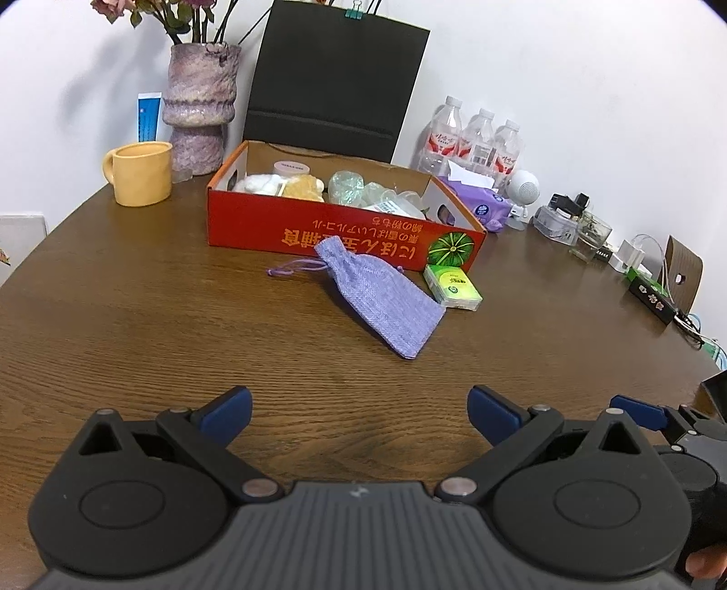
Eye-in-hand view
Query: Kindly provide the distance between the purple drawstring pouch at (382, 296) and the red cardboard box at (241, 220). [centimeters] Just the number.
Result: 17
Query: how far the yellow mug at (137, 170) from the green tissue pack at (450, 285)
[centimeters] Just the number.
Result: 43
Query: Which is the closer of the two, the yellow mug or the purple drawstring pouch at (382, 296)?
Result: purple drawstring pouch
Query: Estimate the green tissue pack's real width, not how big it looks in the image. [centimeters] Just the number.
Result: 6
